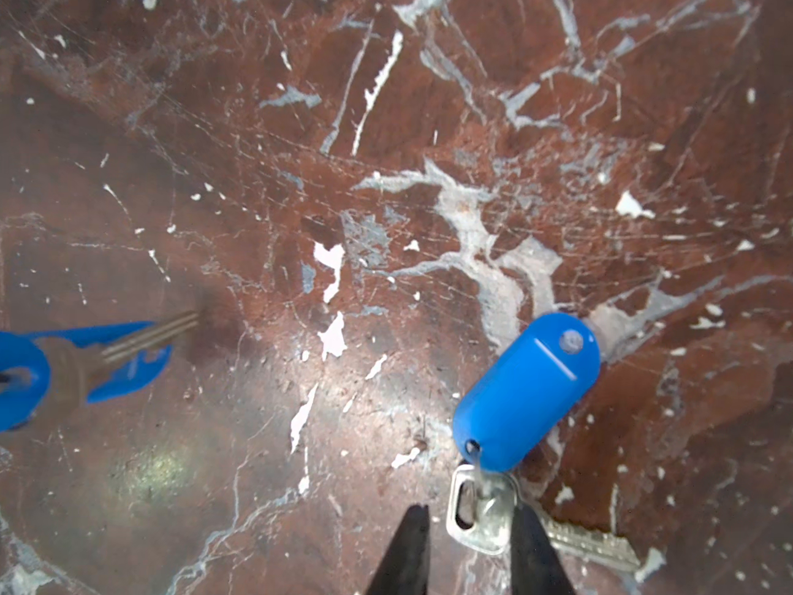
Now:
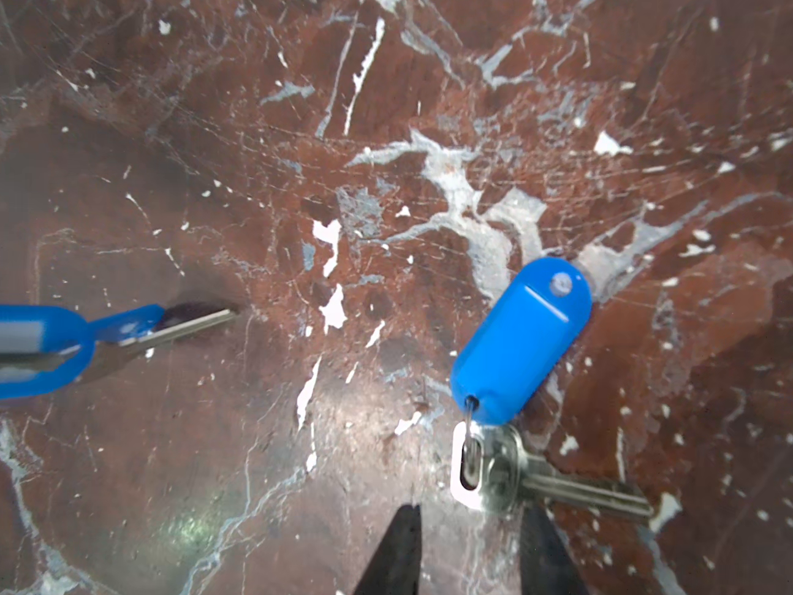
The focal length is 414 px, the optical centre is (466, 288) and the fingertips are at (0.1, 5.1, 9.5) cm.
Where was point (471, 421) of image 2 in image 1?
[470, 465]
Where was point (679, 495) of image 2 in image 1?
[665, 551]
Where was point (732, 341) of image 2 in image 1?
[731, 415]
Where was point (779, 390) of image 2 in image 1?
[770, 465]
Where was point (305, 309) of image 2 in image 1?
[302, 332]
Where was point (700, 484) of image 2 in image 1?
[686, 543]
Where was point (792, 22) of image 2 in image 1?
out of view
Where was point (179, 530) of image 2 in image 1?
[162, 537]
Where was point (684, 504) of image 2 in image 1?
[669, 559]
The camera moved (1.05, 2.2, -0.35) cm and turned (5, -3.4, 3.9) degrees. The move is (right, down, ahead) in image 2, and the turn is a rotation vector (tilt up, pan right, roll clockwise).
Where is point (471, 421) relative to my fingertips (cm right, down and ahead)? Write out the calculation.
Match in image 1: (470, 465)
Lens distortion: small
With the camera's turn undone = (470, 465) rotated by (-5, 3.4, -3.9) degrees = (509, 509)
Shift in y = 509 - 421 = 88 px
Pixels from centre = 509 - 288 = 221 px
Depth = (focal length * move down - pixels from centre * move ahead) / shift = (414 * 2.2 - 221 * (-0.35)) / 88 = (910.8 - (-77.35)) / 88 = 988.15 / 88 = 11.2 cm
Right of the camera ~ 0.1 cm
Down from the camera ~ 3.4 cm
Offset = (right, down, depth) - fingertips = (0.1, 3.4, 11.2) - (0.1, 5.1, 9.5) = (0.0, -1.7, 1.7) cm
Between the fingers? no
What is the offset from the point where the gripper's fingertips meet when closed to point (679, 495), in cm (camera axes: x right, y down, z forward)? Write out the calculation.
Match in image 1: (665, 551)
Lens distortion: small
With the camera's turn undone = (665, 551) rotated by (-5, 3.4, -3.9) degrees = (731, 598)
Shift in y = 598 - 495 = 103 px
Pixels from centre = 598 - 288 = 310 px
Depth = (focal length * move down - pixels from centre * move ahead) / shift = (414 * 2.2 - 310 * (-0.35)) / 103 = (910.8 - (-108.5)) / 103 = 1019.3 / 103 = 9.9 cm
Right of the camera ~ 5.1 cm
Down from the camera ~ 4.6 cm
Offset = (right, down, depth) - fingertips = (5.1, 4.6, 9.9) - (0.1, 5.1, 9.5) = (5.0, -0.5, 0.4) cm
Between the fingers? no
